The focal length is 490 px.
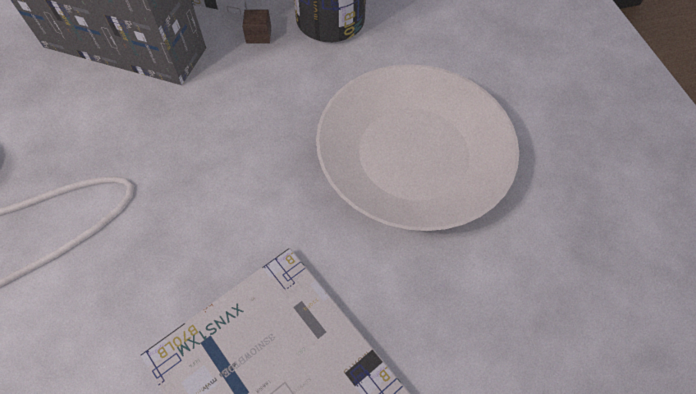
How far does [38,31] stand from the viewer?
50.3 cm

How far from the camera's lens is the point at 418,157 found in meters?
0.46

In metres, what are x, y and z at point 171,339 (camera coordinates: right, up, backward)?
(-0.132, -0.107, -0.368)

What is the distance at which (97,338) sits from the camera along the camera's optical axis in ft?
1.24

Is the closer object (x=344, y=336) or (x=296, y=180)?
(x=344, y=336)

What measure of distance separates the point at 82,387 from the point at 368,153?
0.979 ft

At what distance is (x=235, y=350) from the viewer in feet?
1.20

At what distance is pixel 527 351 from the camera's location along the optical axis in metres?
0.38

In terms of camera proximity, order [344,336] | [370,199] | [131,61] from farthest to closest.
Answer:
[131,61] → [370,199] → [344,336]

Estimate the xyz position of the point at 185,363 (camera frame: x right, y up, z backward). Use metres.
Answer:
(-0.119, -0.122, -0.360)

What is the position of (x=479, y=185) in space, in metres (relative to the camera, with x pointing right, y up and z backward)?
(0.117, 0.011, -0.437)

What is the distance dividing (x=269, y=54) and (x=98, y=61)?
0.18 m

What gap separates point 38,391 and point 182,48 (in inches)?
12.62

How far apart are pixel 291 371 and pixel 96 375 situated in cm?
14.6

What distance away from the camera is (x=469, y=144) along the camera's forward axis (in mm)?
466

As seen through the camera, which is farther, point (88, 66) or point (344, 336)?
point (88, 66)

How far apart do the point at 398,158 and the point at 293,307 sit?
0.17m

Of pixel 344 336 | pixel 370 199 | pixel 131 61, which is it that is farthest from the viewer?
pixel 131 61

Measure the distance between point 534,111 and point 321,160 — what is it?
226 mm

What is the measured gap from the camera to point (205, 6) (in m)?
0.56

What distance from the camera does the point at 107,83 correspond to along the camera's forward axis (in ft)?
1.65

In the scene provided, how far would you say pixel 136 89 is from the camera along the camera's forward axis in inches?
19.69
